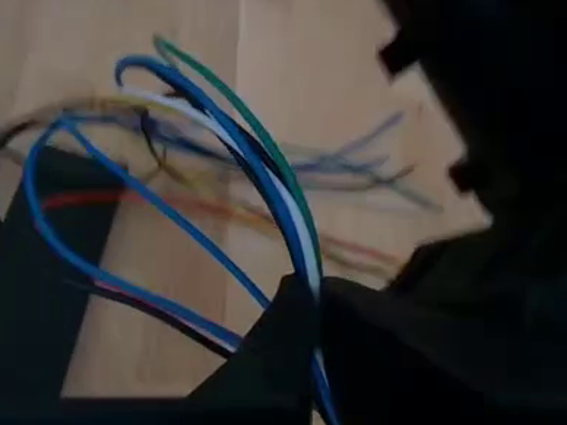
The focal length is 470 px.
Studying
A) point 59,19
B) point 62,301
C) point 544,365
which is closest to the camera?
point 544,365

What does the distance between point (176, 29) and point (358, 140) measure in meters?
0.148

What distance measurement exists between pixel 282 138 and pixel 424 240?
118 mm

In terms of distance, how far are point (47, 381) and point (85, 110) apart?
6.04 inches

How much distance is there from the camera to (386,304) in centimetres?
8.2

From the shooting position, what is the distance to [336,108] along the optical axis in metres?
0.344

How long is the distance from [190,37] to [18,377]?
0.768ft

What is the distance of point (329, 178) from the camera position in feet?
1.037

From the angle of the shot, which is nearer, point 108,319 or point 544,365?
point 544,365

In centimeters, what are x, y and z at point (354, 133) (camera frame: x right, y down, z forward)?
(5.0, -5.6, 33.9)

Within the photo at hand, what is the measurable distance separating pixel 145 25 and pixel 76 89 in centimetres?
7.1

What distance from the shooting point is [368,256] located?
30.2cm

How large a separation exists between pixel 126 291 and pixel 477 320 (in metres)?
0.198

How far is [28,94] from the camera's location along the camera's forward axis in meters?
0.269

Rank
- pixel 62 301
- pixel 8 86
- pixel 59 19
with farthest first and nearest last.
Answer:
pixel 59 19 > pixel 8 86 > pixel 62 301

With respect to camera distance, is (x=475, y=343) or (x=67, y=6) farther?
(x=67, y=6)

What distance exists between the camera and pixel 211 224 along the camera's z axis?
10.78 inches

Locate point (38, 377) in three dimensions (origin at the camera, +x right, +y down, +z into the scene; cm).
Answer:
(-10.7, 7.2, 20.4)

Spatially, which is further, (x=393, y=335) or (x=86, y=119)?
(x=86, y=119)

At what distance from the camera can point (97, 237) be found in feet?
0.796

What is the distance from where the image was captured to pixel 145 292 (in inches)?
9.49

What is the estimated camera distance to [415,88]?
38.1 centimetres

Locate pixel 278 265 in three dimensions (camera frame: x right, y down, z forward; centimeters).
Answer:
(-0.3, 3.1, 27.8)
